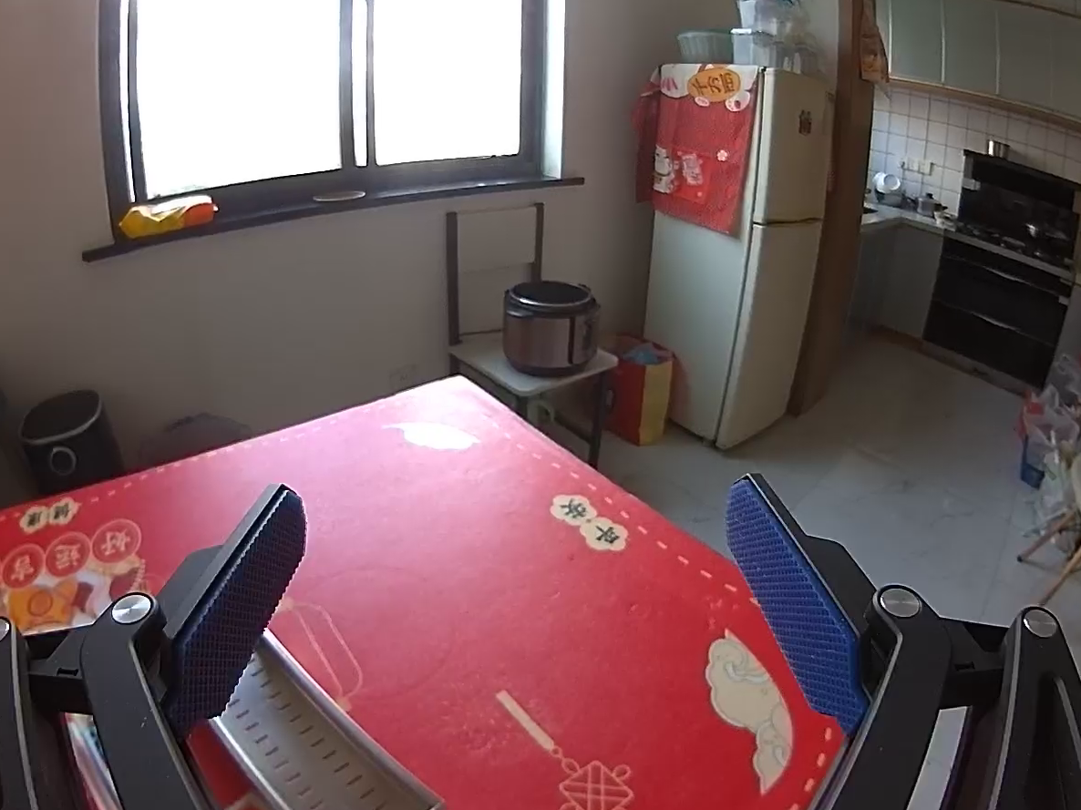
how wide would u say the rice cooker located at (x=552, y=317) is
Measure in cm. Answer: About 26.1 centimetres across.
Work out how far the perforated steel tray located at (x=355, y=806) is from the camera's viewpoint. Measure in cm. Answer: It's 30.2 centimetres away.
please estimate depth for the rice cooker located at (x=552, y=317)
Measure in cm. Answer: Depth: 151.3 centimetres.
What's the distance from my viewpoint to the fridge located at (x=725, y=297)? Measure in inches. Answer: It's 71.2 inches away.
